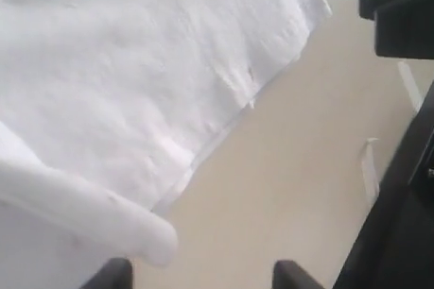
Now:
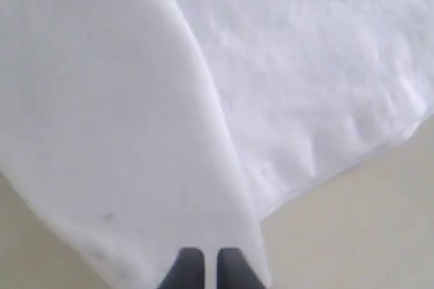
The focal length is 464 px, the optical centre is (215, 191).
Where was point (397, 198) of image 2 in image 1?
[192, 247]
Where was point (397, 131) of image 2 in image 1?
[167, 189]
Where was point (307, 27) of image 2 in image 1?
[30, 117]
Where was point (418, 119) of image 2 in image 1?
[187, 169]
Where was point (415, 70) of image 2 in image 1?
[170, 125]
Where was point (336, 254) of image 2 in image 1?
out of view
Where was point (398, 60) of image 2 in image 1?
[148, 121]
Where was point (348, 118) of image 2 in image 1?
[110, 192]
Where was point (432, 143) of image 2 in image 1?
[212, 184]
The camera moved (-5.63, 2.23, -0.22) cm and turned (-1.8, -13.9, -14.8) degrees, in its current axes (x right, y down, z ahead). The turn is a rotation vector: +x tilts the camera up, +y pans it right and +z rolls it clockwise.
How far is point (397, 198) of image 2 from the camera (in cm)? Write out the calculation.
Same point in image 1: (192, 247)
Lens distortion: small
Corrected for the turn = (192, 247) rotated by (1.8, 13.9, 14.8) degrees = (292, 240)
Shift in x = 292 - 397 = -105 px
Pixels from centre = 292 - 215 = 77 px
Depth = (focal length * move right - pixels from centre * move ahead) / shift = (464 * (-5.63) - 77 * (-0.22)) / (-105) = (-2612.32 - (-16.94)) / (-105) = -2595.38 / (-105) = 24.7 cm
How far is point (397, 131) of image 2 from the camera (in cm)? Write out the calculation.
Same point in image 1: (167, 189)
Lens distortion: small
Corrected for the turn = (167, 189) rotated by (1.8, 13.9, 14.8) degrees = (283, 177)
Shift in x = 283 - 397 = -114 px
Pixels from centre = 283 - 215 = 68 px
Depth = (focal length * move right - pixels from centre * move ahead) / shift = (464 * (-5.63) - 68 * (-0.22)) / (-114) = (-2612.32 - (-14.96)) / (-114) = -2597.36 / (-114) = 22.8 cm
